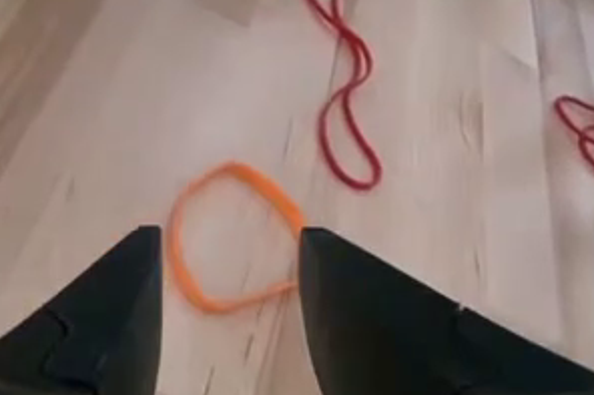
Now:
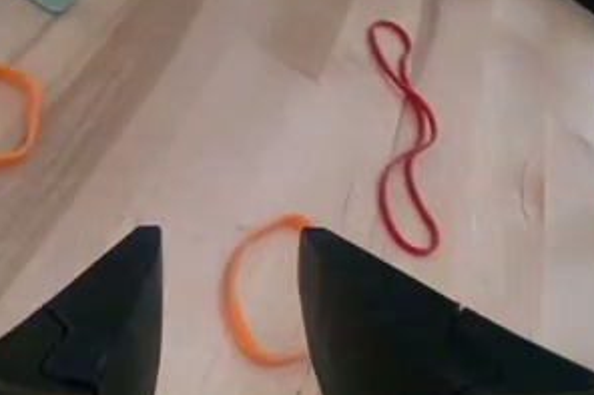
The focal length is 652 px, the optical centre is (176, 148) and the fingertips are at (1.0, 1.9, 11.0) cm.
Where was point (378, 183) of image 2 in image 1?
[317, 122]
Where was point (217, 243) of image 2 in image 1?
[157, 197]
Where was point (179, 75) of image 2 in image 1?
[105, 33]
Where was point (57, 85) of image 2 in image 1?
out of view
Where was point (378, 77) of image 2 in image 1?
[310, 16]
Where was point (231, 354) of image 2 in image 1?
[178, 305]
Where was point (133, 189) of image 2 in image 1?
[65, 153]
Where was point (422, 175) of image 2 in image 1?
[360, 109]
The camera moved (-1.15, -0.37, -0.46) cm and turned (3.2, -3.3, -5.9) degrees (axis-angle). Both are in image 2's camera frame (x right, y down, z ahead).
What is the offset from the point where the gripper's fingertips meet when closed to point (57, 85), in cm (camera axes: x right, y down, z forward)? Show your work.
In image 1: out of view, so can't triangulate
Depth ≈ 25.2 cm
Right of the camera = (x - centre x) × depth / focal length = (57 - 176) × 25.2 / 652 = -4.6 cm
Down from the camera = (y - centre y) × depth / focal length = (85 - 148) × 25.2 / 652 = -2.4 cm
Offset = (right, down, depth) - fingertips = (-4.6, -2.4, 25.2) - (1.0, 1.9, 11.0) = (-5.6, -4.3, 14.2) cm
Between the fingers? no
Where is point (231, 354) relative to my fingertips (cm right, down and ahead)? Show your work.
In image 1: (178, 305)
Lens distortion: small
With the camera's turn undone = (178, 305) rotated by (-3.2, 3.3, 5.9) degrees = (198, 346)
Shift in x = 198 - 231 = -33 px
Pixels from centre = 198 - 176 = 22 px
Depth = (focal length × move right - pixels from centre × move ahead) / shift = (652 × (-1.15) - 22 × (-0.46)) / (-33) = (-749.8 - (-10.12)) / (-33) = -739.68 / (-33) = 22.4 cm
Right of the camera = (x - centre x) × depth / focal length = (231 - 176) × 22.4 / 652 = 1.9 cm
Down from the camera = (y - centre y) × depth / focal length = (354 - 148) × 22.4 / 652 = 7.1 cm
Offset = (right, down, depth) - fingertips = (1.9, 7.1, 22.4) - (1.0, 1.9, 11.0) = (0.9, 5.2, 11.4) cm
Between the fingers? no
